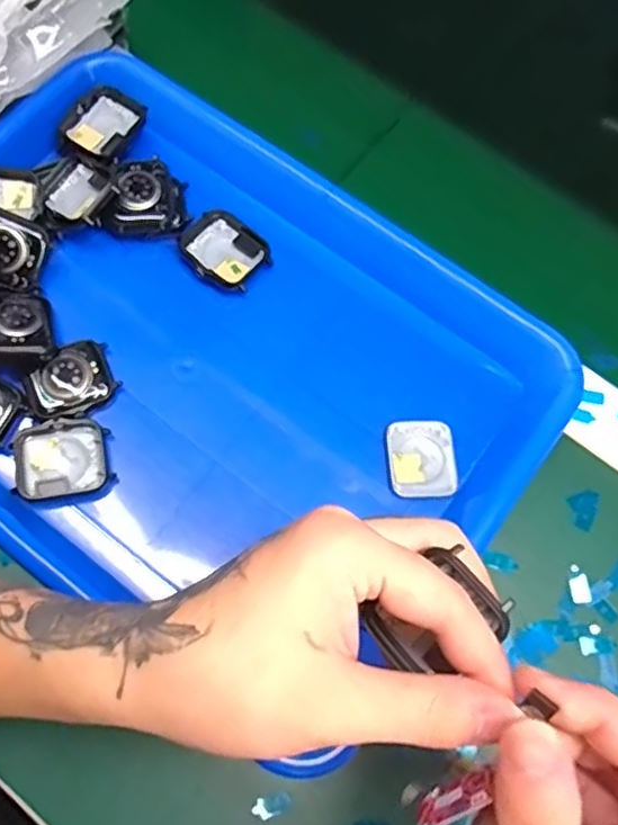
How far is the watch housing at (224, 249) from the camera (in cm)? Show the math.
Endpoints: (195, 221), (249, 278)
Actual size ≈ 4.3 cm
Size in the image = √((249 − 195)² + (278 − 221)²) = 79 px
Focal length ≈ 680 px
Distance from the camera = focal length × actual size / size in the image = 680 × 4.3 / 79 = 37.0 cm
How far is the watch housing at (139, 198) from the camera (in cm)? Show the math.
Endpoints: (100, 215), (187, 215)
Actual size ≈ 4.7 cm
Size in the image = 187 − 100 = 87 px
Distance from the camera = focal length × actual size / size in the image = 680 × 4.7 / 87 = 36.7 cm
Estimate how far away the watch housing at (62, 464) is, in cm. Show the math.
Endpoints: (13, 460), (108, 461)
Actual size ≈ 4.6 cm
Size in the image = √((108 − 13)² + (461 − 460)²) = 95 px
Distance from the camera = focal length × actual size / size in the image = 680 × 4.6 / 95 = 32.9 cm
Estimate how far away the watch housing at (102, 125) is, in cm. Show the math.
Endpoints: (121, 92), (78, 155)
Actual size ≈ 4.4 cm
Size in the image = √((121 − 78)² + (155 − 92)²) = 76 px
Distance from the camera = focal length × actual size / size in the image = 680 × 4.4 / 76 = 39.4 cm
